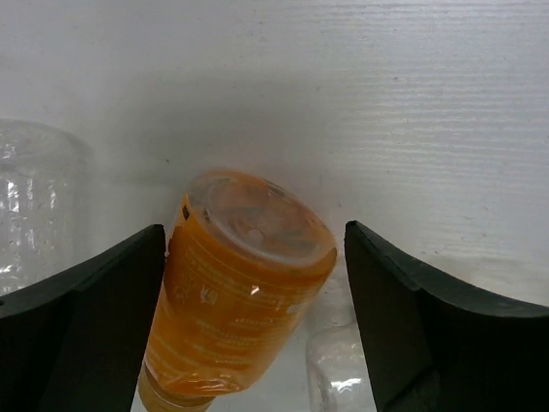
tool tip to the orange bottle, distance please
1) 1.5cm
2) 3.1cm
2
